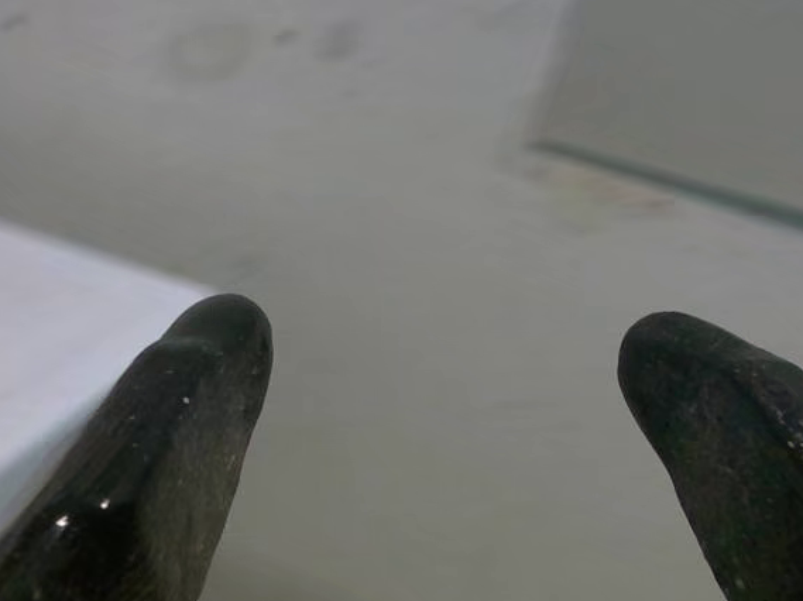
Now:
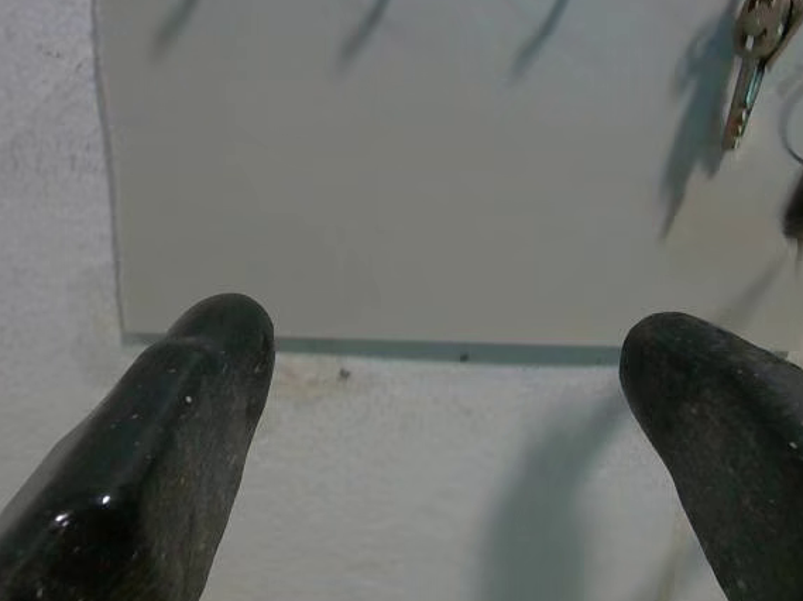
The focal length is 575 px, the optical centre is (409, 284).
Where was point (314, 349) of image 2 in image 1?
[642, 180]
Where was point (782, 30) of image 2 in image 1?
out of view
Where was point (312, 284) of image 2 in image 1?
[660, 134]
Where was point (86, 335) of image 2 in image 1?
[503, 136]
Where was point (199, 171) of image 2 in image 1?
[615, 43]
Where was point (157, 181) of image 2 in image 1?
[586, 45]
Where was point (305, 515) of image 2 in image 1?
[590, 299]
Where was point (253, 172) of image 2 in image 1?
[650, 50]
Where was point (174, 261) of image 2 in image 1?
[576, 100]
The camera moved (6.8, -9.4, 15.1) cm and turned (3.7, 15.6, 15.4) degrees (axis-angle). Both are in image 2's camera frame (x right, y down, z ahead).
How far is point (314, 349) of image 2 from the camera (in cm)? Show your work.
In image 1: (642, 180)
Lens distortion: small
Without the rotation = (642, 180) rotated by (-3.7, -15.6, -15.4) degrees = (446, 189)
Parallax in y = 189 - 349 = -160 px
Pixels from centre = 189 - 284 = -95 px
Depth = (focal length * move down - pixels from centre * move ahead) / parallax = (575 * (-9.4) - (-95) * 15.1) / (-160) = (-5405 - (-1434.5)) / (-160) = -3970.5 / (-160) = 24.8 cm
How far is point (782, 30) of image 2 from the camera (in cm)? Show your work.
In image 1: out of view, so can't triangulate
Depth ≈ 19.8 cm
